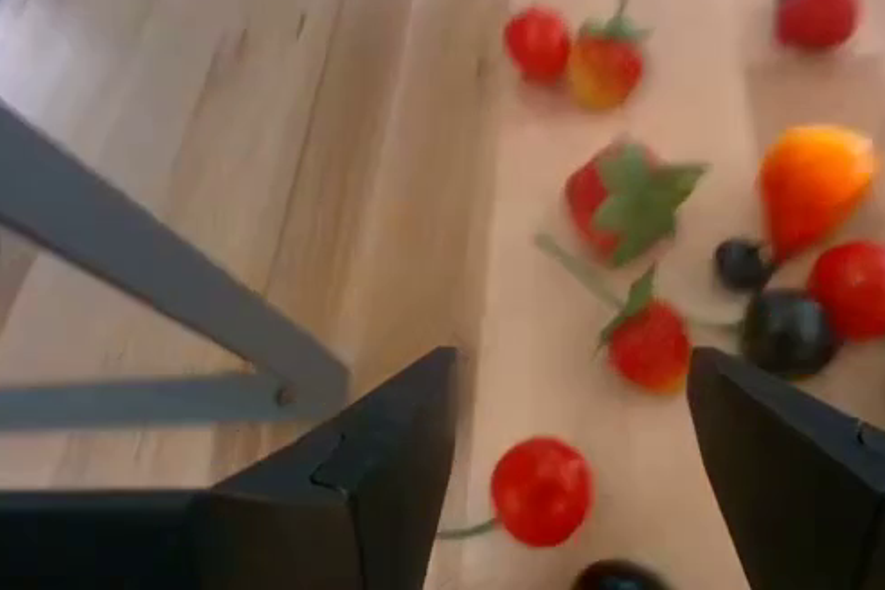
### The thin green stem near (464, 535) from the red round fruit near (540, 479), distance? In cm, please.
Just about 3.0 cm.

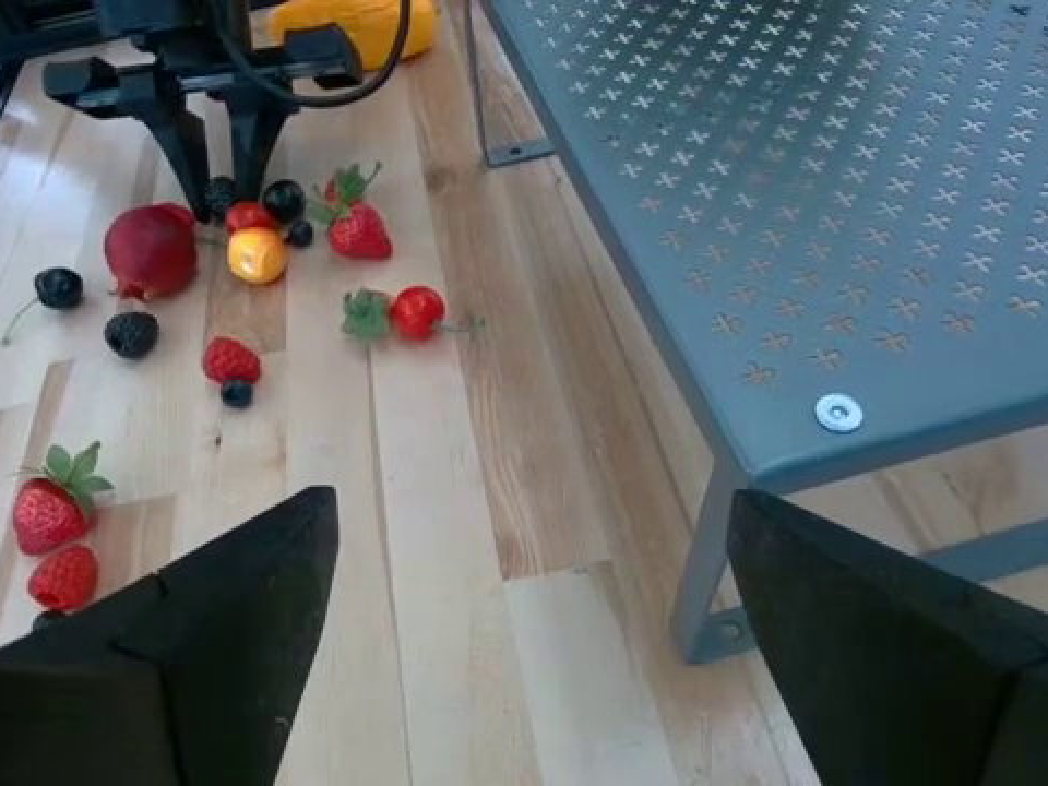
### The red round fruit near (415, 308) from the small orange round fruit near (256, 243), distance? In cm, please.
Just about 10.3 cm.

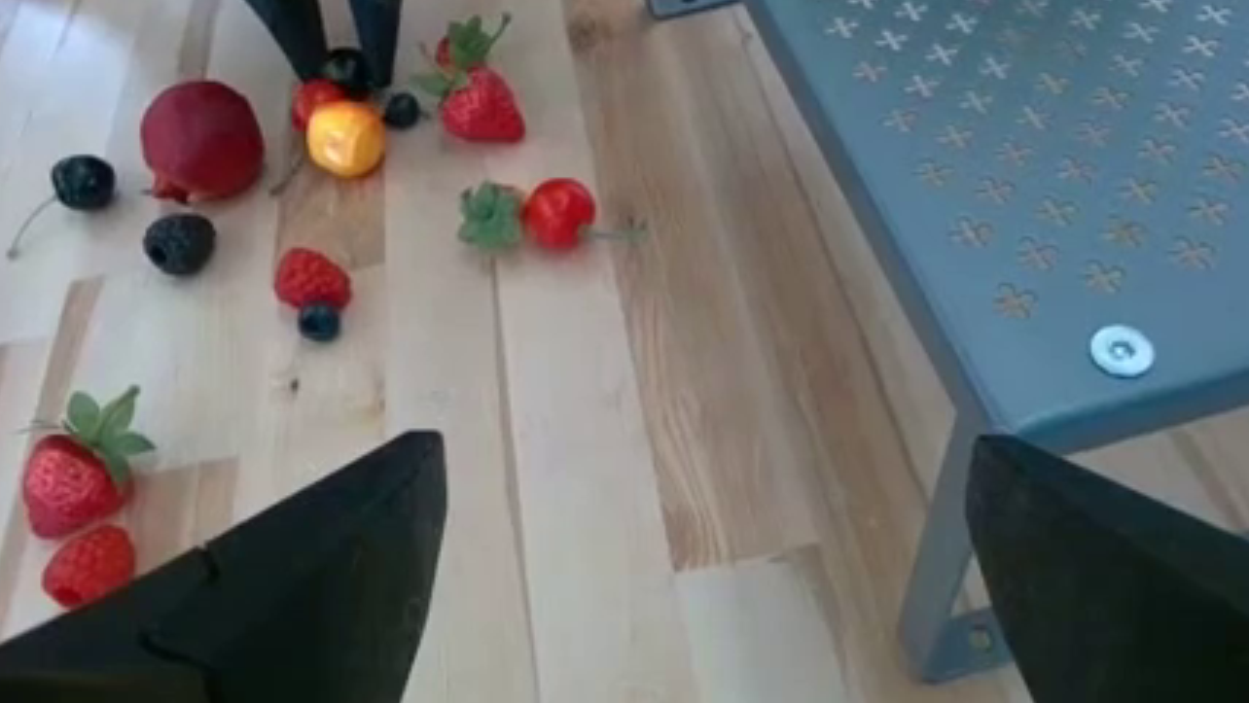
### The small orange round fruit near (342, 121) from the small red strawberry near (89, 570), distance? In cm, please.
Just about 19.0 cm.

